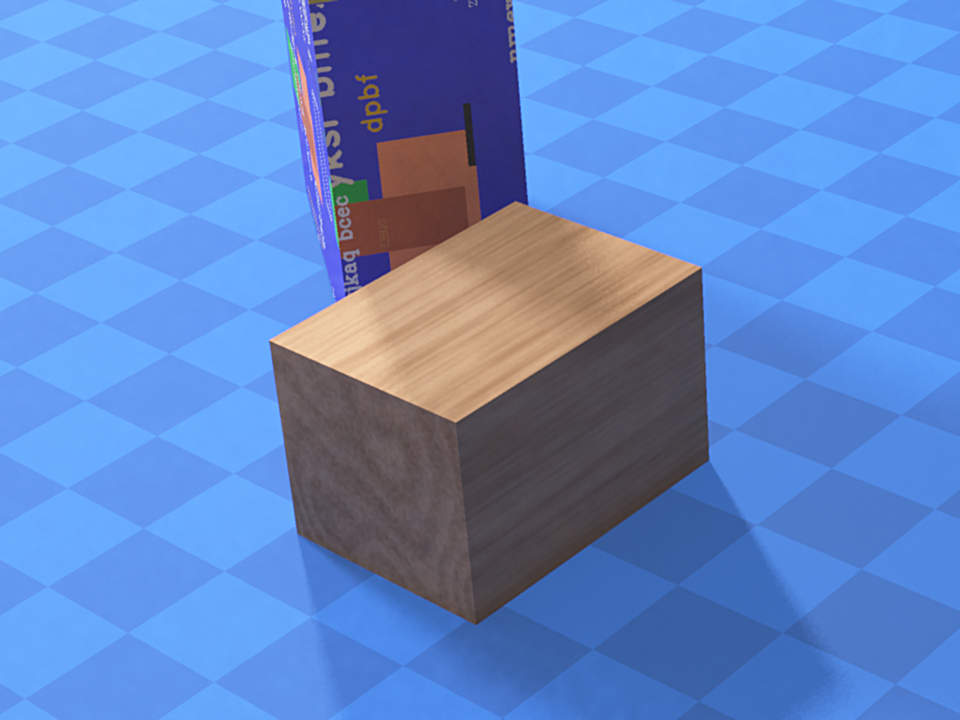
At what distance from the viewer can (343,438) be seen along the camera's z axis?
0.409m

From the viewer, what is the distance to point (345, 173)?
45.4 cm

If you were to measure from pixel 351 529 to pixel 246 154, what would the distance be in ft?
0.572

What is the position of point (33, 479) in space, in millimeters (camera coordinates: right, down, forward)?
(-85, 23, 455)

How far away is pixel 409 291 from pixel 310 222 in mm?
120

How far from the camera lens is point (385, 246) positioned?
0.463m

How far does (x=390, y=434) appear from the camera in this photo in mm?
398

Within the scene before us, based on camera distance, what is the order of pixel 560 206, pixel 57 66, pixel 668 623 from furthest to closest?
pixel 57 66, pixel 560 206, pixel 668 623

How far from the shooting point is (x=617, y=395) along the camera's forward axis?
0.415 meters

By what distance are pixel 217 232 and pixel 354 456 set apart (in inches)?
5.57

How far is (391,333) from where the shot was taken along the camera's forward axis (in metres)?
0.410

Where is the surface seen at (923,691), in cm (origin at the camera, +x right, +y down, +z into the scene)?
(7.0, 5.3, 38.1)

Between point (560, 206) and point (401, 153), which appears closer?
point (401, 153)

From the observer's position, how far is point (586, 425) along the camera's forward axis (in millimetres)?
411

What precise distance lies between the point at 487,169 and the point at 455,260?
0.111ft

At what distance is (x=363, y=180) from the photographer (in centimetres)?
45.5

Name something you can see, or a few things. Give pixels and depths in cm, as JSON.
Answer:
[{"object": "block", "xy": [494, 406], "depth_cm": 39.0}]

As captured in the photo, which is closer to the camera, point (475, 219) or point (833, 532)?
point (833, 532)
